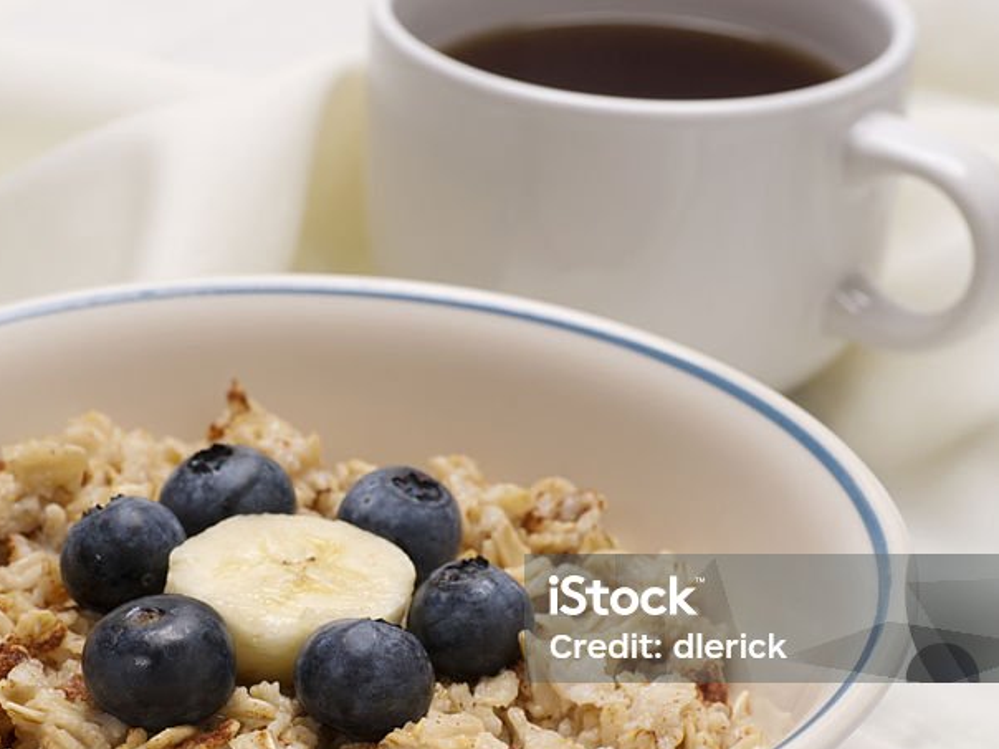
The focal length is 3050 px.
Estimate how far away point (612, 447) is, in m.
0.434
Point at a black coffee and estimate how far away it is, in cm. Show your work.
Position in the image: (642, 58)
Opposite edges: (442, 48), (839, 71)
Apparent span = √((839 - 442)² + (71 - 48)²) = 398 px
True span ≈ 6.8 cm
Distance from the camera = focal length · true span / apparent span = 3050 · 6.8 / 398 = 52.1 cm
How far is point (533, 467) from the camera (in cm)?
44.3
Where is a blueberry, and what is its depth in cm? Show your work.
Position in the image: (159, 662)
Opposite edges: (83, 667), (234, 657)
Apparent span = √((234 - 83)² + (667 - 657)²) = 151 px
True span ≈ 1.8 cm
Distance from the camera = focal length · true span / apparent span = 3050 · 1.8 / 151 = 36.4 cm
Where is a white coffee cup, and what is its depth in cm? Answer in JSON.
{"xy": [669, 171], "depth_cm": 47.7}
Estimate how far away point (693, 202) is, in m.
0.480
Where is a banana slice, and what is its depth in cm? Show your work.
Position in the image: (288, 582)
Opposite edges: (164, 587), (415, 577)
Apparent span = √((415 - 164)² + (587 - 577)²) = 251 px
True span ≈ 3.2 cm
Distance from the camera = focal length · true span / apparent span = 3050 · 3.2 / 251 = 38.9 cm
